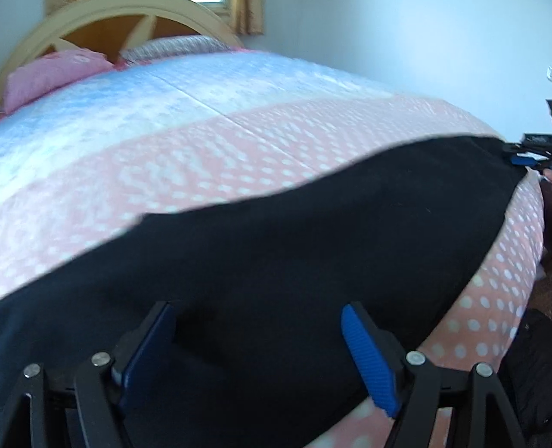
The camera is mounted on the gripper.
Calculate the distance from the spot at (57, 363) to the spot at (291, 89). [centimetres] Roughly 59.2 cm.
Let me check the distance from the spot at (196, 443) to the spot at (224, 131). [centimetres] Straight line: 33.3 cm.
Compute the depth of the spot at (291, 89) in camera coordinates. [centimetres] Around 52.8 cm.
Depth reading at the spot at (435, 273) in centimetres? It's roughly 15.8 cm from the lens.
Is the spot at (224, 131) farther from the camera than the spot at (341, 233), or is it the other way around? It's the spot at (224, 131).
Measure how far the spot at (435, 273) and the spot at (97, 221) are from each other. [centimetres] Around 26.8 cm, point to point.
